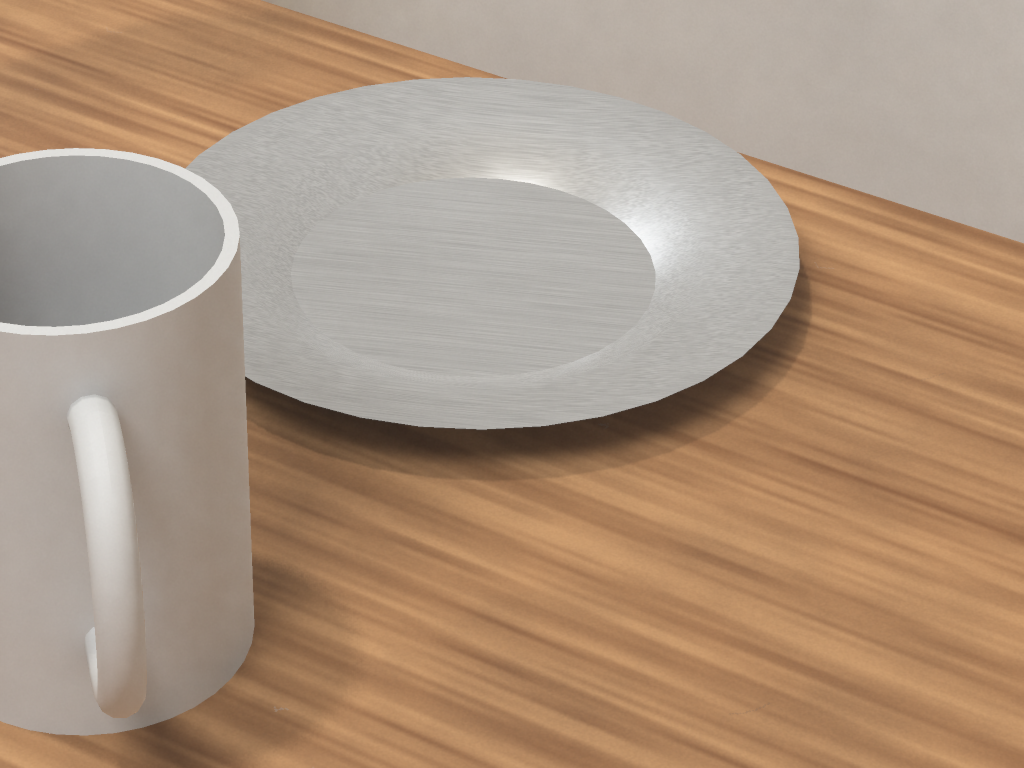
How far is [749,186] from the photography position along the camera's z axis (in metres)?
0.825

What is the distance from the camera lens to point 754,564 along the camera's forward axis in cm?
71.6

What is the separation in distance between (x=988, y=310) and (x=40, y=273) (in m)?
0.260

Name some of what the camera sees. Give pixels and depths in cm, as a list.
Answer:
- mug [115, 434]: 60.2 cm

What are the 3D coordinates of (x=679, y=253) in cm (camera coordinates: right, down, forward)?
(4.4, -3.4, 81.0)

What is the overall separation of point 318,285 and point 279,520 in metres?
0.094

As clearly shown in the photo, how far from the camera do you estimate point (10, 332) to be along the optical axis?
60.5 cm

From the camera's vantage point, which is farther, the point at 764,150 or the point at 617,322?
the point at 764,150

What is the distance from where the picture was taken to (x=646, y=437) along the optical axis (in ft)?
2.479

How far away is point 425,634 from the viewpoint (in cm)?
69.3

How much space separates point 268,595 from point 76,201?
102mm

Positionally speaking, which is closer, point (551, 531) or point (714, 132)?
point (551, 531)

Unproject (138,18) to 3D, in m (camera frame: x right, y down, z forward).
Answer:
(-0.111, -0.108, 0.924)

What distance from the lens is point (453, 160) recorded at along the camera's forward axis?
0.848 metres

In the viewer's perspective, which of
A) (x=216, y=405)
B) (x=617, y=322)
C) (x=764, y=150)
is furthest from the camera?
(x=764, y=150)

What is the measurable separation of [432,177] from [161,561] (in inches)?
8.92

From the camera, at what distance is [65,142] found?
0.864 m

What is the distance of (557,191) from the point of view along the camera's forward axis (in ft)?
2.756
